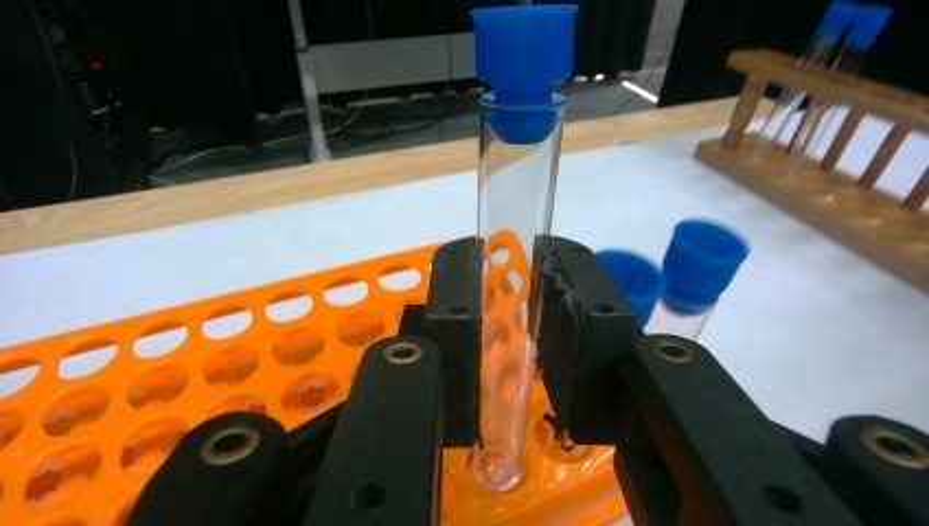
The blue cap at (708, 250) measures 0.015 m across.
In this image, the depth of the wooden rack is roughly 0.305 m.
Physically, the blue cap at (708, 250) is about 0.022 m in length.
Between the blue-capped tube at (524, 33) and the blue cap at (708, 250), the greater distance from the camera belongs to the blue cap.
